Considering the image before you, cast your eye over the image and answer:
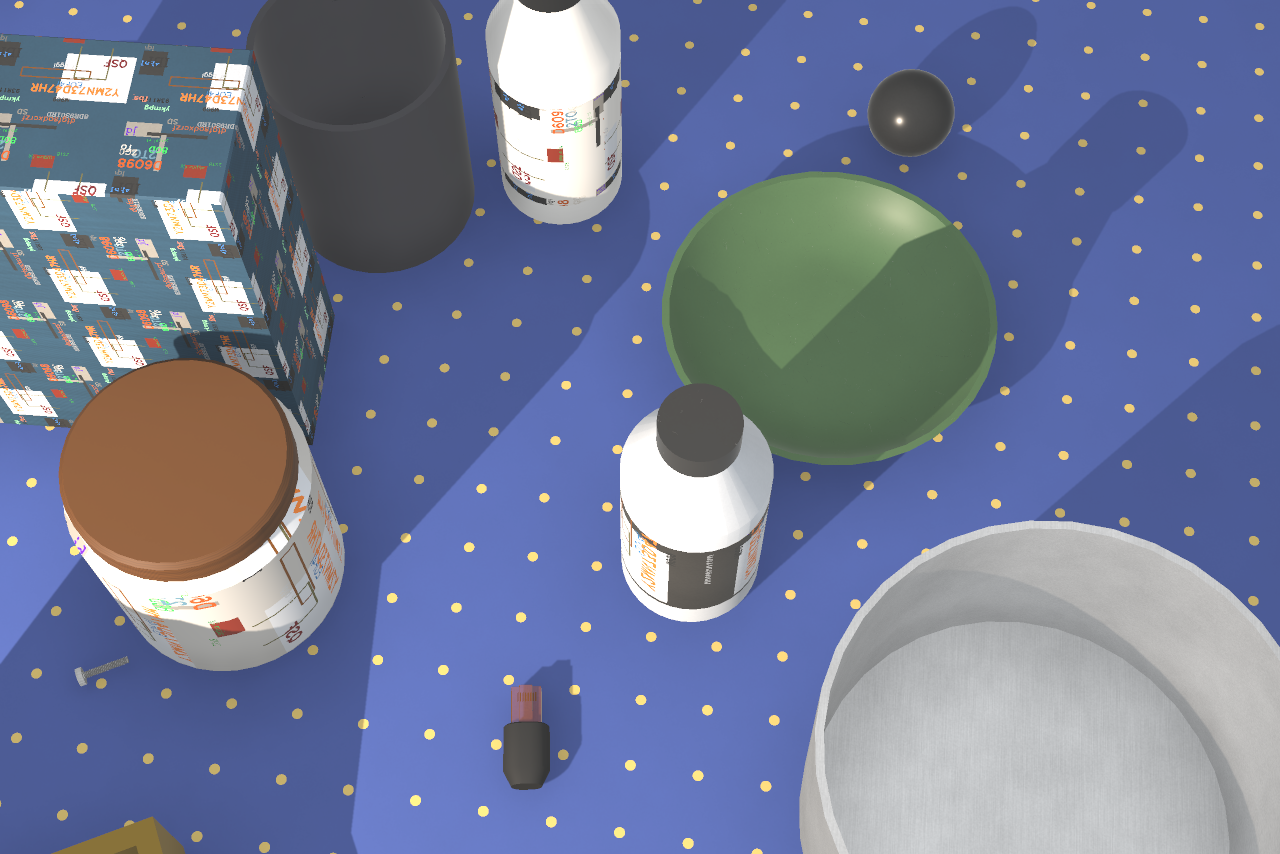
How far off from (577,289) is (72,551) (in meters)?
0.237

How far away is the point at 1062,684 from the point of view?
0.708 meters

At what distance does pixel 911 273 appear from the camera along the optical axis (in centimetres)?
78.3

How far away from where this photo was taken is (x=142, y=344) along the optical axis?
0.683 m

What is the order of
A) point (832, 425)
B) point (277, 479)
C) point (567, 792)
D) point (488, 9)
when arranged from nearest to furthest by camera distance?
point (277, 479) < point (567, 792) < point (832, 425) < point (488, 9)

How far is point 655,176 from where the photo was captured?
0.814 metres

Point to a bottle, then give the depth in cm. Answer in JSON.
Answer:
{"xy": [694, 504], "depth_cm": 63.5}

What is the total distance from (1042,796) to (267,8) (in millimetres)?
431

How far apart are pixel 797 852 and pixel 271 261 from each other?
295mm

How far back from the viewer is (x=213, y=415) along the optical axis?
0.642 m

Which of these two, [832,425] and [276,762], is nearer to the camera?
[276,762]

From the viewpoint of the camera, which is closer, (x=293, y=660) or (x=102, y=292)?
(x=102, y=292)

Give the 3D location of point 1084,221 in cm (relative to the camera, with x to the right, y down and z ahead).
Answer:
(19.7, -9.1, 80.4)

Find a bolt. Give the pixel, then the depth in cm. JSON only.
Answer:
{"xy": [97, 670], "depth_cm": 70.9}

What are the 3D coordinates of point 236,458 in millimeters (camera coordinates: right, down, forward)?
(-141, 11, 634)

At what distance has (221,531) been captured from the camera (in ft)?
2.043

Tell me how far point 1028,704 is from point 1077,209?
0.233 metres

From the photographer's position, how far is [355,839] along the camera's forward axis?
685 millimetres

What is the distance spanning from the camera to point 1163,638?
67.9 centimetres
